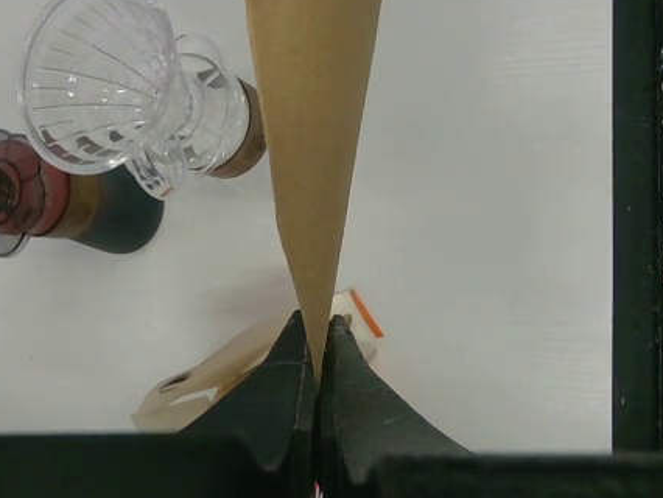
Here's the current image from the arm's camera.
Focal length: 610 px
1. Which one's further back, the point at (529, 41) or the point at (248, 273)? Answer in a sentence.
The point at (248, 273) is further away.
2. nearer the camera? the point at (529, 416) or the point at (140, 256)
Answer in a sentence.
That's the point at (529, 416).
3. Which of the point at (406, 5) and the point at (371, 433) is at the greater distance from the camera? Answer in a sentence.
The point at (406, 5) is further.
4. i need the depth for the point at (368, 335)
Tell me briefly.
Around 470 mm.
